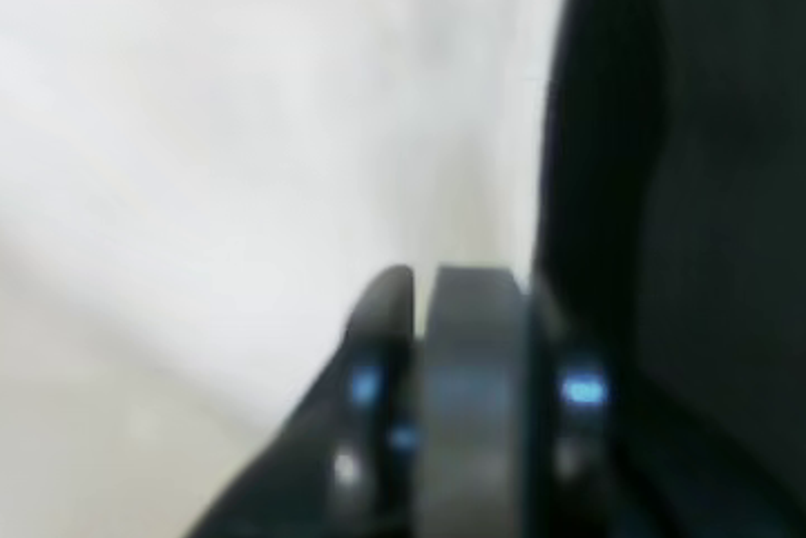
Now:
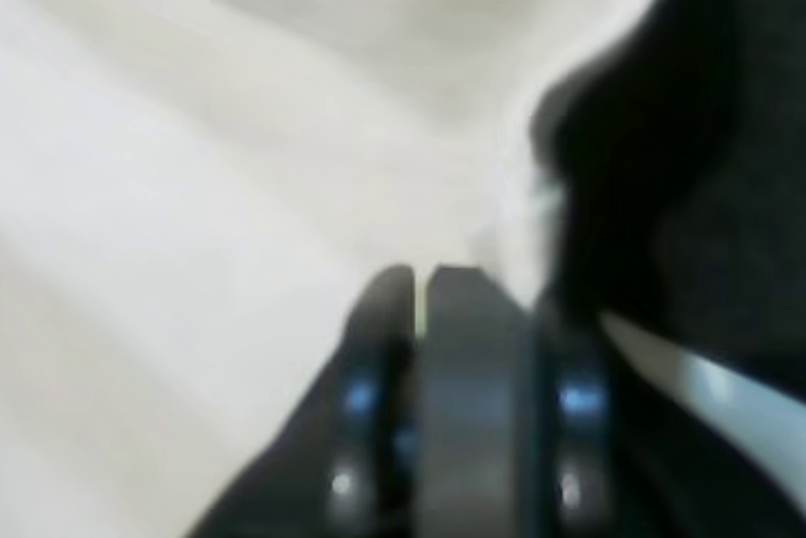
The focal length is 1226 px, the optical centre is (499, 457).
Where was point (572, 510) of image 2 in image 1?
on the gripper
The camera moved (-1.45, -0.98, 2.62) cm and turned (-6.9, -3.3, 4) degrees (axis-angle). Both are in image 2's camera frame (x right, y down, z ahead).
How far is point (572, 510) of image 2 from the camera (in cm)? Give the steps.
Same point in image 1: it moves with the camera, so can't triangulate
Depth ≈ 9.2 cm
